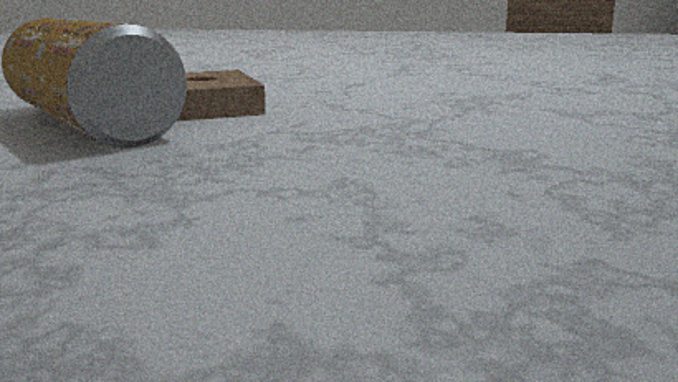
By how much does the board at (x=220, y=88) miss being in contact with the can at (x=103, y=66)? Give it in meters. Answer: Approx. 0.006 metres.
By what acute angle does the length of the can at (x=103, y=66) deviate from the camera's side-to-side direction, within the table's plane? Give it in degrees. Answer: Approx. 49 degrees.
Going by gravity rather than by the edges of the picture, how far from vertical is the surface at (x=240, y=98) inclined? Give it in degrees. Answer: Approx. 0 degrees.
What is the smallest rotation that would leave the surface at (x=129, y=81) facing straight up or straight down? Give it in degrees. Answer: Approx. 90 degrees.
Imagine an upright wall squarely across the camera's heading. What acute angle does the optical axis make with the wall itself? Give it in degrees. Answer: Approx. 71 degrees.
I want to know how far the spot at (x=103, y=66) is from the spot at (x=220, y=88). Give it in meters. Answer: Approx. 0.085 metres.
